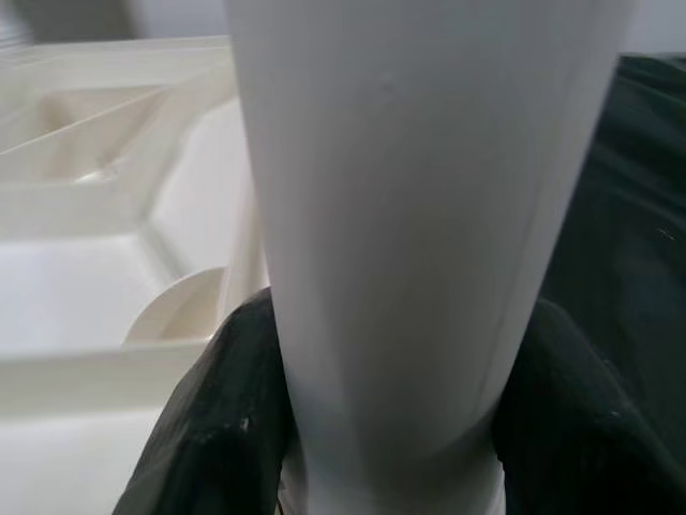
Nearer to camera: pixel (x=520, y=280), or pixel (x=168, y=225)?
pixel (x=520, y=280)

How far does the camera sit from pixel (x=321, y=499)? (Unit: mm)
72

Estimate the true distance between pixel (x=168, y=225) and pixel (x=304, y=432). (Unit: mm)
185

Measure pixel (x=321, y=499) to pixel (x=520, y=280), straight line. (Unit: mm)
49

